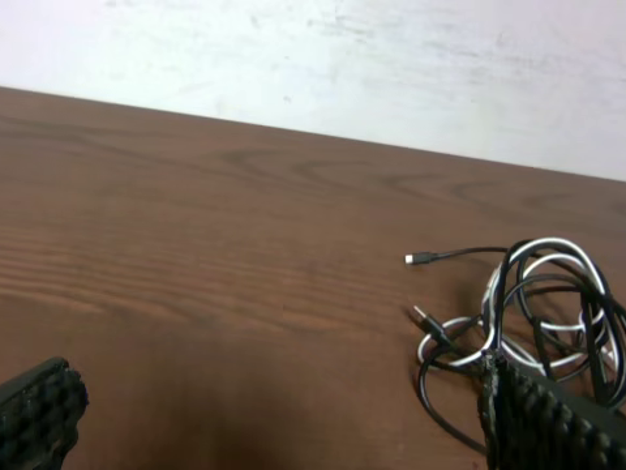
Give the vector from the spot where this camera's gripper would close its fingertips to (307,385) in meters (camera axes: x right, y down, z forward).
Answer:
(0.002, 0.071, 0.199)

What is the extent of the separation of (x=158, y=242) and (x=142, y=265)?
0.104ft

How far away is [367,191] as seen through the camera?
509mm

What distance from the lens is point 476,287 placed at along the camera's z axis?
0.412 metres

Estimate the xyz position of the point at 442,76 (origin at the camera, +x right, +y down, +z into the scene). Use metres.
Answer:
(0.168, -0.207, 0.563)

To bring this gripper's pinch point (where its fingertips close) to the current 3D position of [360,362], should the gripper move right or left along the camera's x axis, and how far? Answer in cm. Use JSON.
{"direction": "right", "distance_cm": 4.2}

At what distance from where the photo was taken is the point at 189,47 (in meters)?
0.519

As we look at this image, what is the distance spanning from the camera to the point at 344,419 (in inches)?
11.04

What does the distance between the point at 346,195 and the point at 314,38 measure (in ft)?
0.662

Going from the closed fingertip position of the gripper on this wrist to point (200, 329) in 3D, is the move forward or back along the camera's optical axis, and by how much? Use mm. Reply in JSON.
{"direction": "forward", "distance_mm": 216}

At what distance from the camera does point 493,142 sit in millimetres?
627

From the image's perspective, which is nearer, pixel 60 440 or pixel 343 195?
pixel 60 440

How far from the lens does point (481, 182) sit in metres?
0.584

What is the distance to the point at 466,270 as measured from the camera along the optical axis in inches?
16.89

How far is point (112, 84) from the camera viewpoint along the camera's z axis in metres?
0.539

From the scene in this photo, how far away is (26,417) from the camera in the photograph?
0.076 m

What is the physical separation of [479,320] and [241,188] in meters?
0.268

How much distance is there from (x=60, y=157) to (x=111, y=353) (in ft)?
0.878

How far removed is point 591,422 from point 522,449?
21 millimetres

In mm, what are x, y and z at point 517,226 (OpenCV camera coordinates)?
(239, -10, 512)

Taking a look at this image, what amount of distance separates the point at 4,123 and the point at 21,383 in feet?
1.720

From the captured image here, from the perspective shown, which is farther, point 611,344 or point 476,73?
point 476,73

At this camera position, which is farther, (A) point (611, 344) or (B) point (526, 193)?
(B) point (526, 193)

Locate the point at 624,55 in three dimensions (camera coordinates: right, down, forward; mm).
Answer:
(397, -230, 564)

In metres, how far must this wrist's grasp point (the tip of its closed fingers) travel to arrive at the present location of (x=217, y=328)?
0.233

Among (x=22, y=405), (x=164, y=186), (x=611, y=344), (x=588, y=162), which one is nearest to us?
(x=22, y=405)

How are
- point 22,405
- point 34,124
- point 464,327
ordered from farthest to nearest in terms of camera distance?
point 34,124
point 464,327
point 22,405
